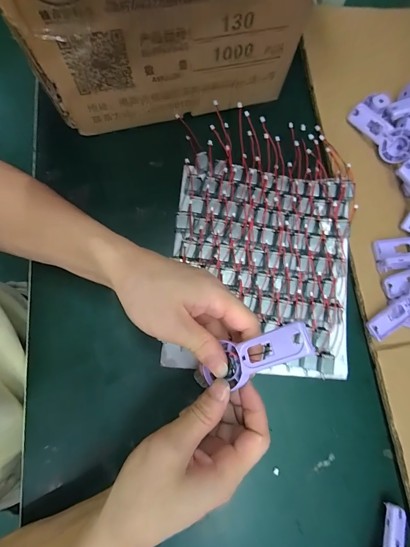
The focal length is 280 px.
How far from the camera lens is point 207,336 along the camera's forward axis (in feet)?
0.722

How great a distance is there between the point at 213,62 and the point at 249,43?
0.139 feet

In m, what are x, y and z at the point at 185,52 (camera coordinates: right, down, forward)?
(-0.018, -0.221, 0.288)

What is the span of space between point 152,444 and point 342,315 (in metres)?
0.236

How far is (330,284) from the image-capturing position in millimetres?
316

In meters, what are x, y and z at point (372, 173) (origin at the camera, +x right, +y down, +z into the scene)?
(0.218, -0.129, 0.352)

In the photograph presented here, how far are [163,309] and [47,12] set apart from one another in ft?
0.817

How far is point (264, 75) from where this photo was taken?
340mm

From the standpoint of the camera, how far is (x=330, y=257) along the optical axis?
0.324 m

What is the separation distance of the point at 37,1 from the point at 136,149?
0.519ft

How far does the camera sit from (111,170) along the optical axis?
36.0 centimetres

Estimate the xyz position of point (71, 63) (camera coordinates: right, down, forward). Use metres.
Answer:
(-0.121, -0.193, 0.270)

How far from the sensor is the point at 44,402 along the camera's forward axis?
0.290 m

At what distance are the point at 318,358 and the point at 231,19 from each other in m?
0.349

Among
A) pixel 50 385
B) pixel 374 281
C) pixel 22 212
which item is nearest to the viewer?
pixel 22 212

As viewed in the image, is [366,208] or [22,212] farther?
[366,208]

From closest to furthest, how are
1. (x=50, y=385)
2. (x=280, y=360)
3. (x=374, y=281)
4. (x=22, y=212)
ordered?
(x=280, y=360)
(x=22, y=212)
(x=50, y=385)
(x=374, y=281)

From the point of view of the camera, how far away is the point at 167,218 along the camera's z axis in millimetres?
344

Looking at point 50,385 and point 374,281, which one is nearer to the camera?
point 50,385

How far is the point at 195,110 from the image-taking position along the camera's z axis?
367 millimetres

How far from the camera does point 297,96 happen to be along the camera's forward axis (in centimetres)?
41.2

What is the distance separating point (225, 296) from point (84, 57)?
0.836ft

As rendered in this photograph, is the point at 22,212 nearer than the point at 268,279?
Yes
